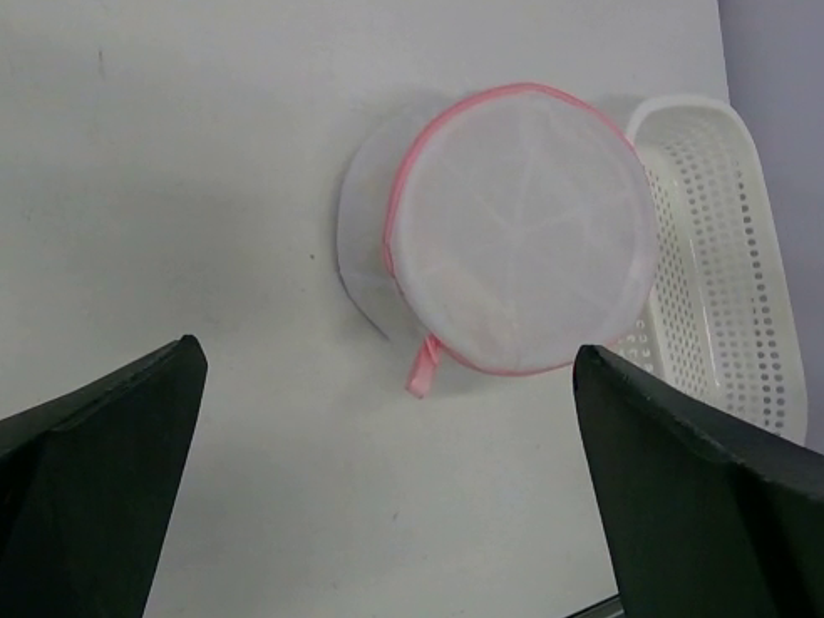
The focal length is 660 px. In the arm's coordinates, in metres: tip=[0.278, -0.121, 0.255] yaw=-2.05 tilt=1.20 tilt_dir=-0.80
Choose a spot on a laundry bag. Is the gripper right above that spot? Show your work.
Laundry bag: at (499, 223)
Spot straight below the gripper: (107, 385)
Offset right in the picture ≈ 0.157 m
Offset up in the picture ≈ 0.087 m
Picture right, in the arm's axes = (cos(yaw), sin(yaw)) = (cos(-2.05), sin(-2.05)) = (-0.461, -0.887)
Picture up, in the arm's axes = (-sin(yaw), cos(yaw)) = (0.887, -0.461)
Move = offset right * picture right + offset up * picture up = 0.157 * (-0.461, -0.887) + 0.087 * (0.887, -0.461) = (0.005, -0.179) m
Goal = tip + move = (0.278, -0.121) + (0.005, -0.179) = (0.283, -0.300) m
Distance to move = sqrt(0.005^2 + (-0.179)^2) = 0.179 m
Lined up (within 0.02 m)? 0.179 >= 0.02, so no
